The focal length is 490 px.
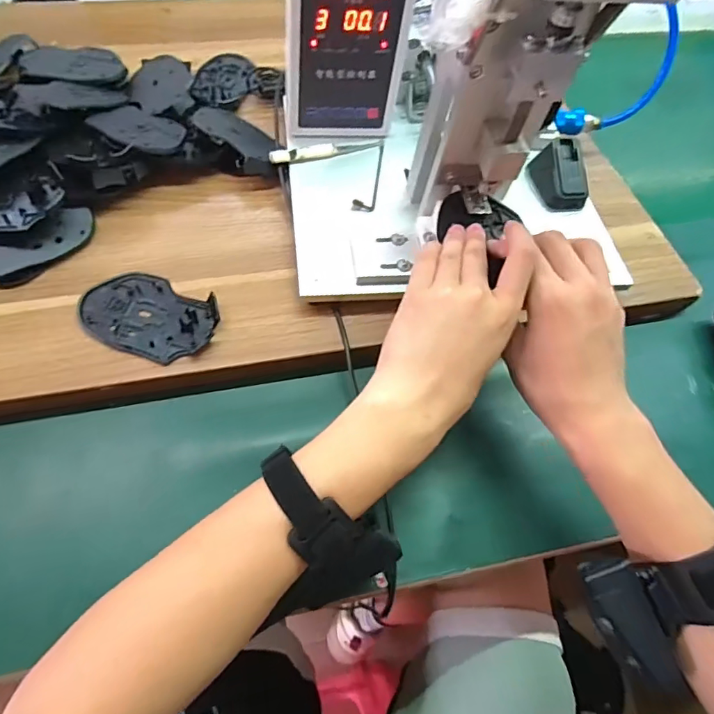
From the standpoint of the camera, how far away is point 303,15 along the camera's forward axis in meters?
0.400

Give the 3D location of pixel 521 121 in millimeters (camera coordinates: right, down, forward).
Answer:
(111, -161, 335)

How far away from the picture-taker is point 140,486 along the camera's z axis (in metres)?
0.357

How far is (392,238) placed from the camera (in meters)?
0.431

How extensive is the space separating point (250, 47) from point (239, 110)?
153mm

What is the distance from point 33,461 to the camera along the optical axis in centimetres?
35.9

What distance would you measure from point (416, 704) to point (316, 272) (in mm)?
442

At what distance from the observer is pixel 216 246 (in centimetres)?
45.0

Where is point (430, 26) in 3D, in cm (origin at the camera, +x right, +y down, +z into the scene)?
(4.6, -20.9, 30.3)

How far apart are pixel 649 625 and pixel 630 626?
0.012 meters

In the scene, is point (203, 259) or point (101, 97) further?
point (101, 97)

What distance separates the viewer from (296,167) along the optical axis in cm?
47.1

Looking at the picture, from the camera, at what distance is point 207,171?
1.574 ft

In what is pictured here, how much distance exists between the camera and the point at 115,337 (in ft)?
1.266

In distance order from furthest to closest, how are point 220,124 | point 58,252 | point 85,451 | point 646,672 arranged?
point 220,124 > point 58,252 > point 85,451 > point 646,672

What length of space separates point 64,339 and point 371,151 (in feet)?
1.129

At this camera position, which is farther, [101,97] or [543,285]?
[101,97]

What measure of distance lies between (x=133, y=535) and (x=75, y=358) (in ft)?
0.482

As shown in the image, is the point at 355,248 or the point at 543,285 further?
the point at 355,248

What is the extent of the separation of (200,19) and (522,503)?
0.726m

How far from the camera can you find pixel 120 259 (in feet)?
1.399

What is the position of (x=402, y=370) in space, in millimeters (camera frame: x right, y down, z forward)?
(28, 8, 312)

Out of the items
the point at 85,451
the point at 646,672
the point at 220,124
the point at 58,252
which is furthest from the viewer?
the point at 220,124
